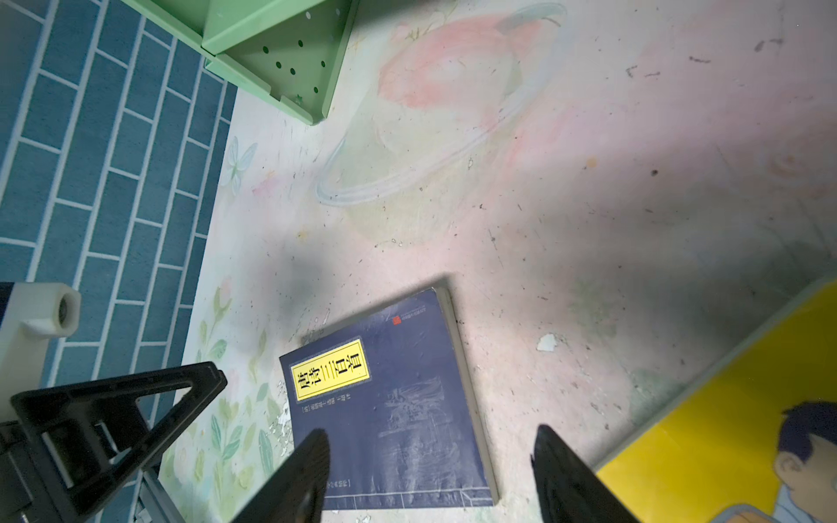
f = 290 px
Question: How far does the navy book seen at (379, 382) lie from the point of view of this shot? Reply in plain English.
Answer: The navy book seen at (379, 382) sits 9.1 inches from the camera.

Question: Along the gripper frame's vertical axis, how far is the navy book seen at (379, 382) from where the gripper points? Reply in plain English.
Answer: The TCP, moving up or down in the tool frame to center on the navy book seen at (379, 382), needs to go 3.5 inches down.

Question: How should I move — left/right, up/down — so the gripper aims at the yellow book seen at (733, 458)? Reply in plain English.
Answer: Centering the claw on the yellow book seen at (733, 458) means moving it 5.0 inches right and 1.2 inches down.

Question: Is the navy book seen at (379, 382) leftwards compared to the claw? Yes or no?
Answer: Yes.

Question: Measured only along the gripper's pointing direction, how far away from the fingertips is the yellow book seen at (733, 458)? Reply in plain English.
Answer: The approach depth from the fingertips to the yellow book seen at (733, 458) is about 0.5 inches.

